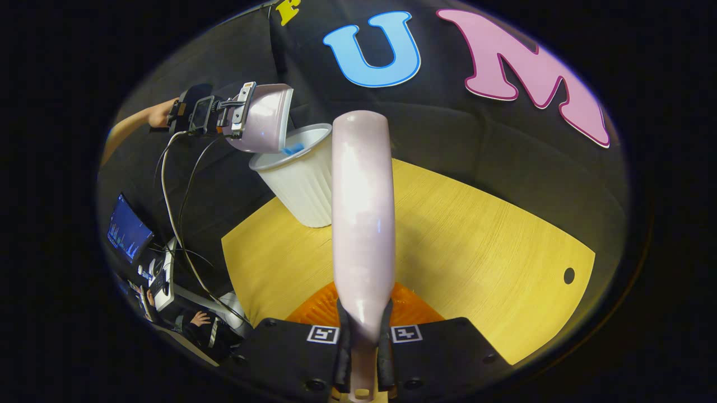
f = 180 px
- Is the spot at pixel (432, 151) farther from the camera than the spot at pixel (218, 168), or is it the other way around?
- The spot at pixel (218, 168).
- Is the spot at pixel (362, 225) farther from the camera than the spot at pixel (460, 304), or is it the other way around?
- The spot at pixel (460, 304).
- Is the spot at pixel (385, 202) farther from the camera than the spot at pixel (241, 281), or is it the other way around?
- The spot at pixel (241, 281).
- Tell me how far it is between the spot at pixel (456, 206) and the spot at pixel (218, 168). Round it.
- Approx. 81 centimetres.
